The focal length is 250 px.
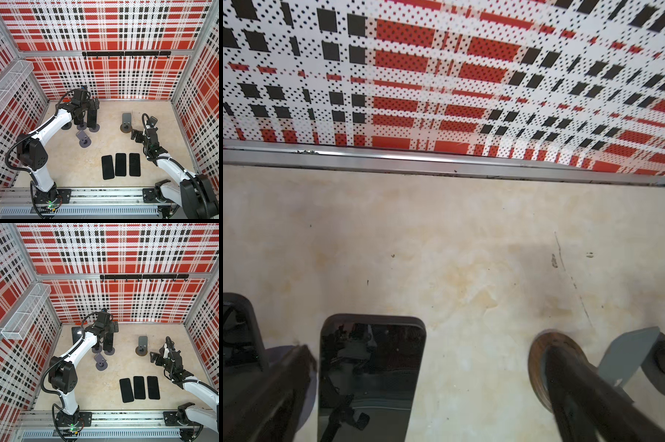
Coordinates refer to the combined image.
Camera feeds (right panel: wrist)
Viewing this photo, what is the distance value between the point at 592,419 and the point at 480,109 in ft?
1.348

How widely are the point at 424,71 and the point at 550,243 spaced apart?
12.68 inches

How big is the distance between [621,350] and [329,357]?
10.57 inches

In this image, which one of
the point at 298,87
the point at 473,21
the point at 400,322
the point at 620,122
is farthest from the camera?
the point at 620,122

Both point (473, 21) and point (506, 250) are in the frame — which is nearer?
point (473, 21)

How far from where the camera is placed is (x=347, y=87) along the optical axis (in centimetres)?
33.8

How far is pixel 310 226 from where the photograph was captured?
0.331 m

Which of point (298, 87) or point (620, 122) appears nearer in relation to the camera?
point (298, 87)

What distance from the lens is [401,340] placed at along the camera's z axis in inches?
6.74

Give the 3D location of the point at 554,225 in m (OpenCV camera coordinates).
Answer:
(0.194, 0.006, 0.455)

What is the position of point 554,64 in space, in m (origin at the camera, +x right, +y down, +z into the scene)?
(0.154, -0.206, 0.359)

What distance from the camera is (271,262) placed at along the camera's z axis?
300 mm

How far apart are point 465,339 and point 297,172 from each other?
1.074ft

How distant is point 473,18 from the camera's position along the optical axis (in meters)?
0.288

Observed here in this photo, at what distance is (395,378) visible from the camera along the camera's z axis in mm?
183

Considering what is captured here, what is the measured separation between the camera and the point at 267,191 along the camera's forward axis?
332mm

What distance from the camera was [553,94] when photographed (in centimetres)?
40.9
